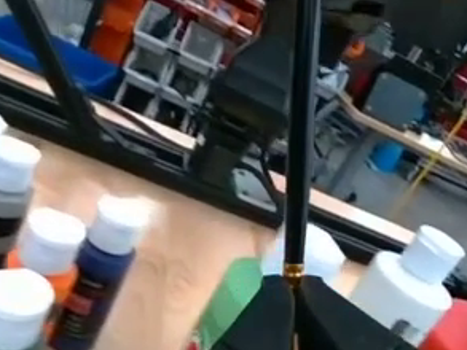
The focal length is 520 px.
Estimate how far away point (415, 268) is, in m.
0.284
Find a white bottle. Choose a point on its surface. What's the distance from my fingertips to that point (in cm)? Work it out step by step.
Where the fingertips would meet: pixel (291, 296), depth ~ 10.9 cm
White bottle: pixel (402, 296), depth ~ 28.0 cm
Ahead = object depth - fingertip depth = 28.0 - 10.9 = 17.1 cm
Right of the fingertips ~ 7.7 cm
Down from the fingertips ~ 3.0 cm
Straight-line distance = sqrt(ahead**2 + right**2 + down**2) = sqrt(17.1**2 + 7.7**2 + 3.0**2) = 19.0 cm
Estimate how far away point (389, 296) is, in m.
0.283
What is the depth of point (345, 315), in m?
0.084
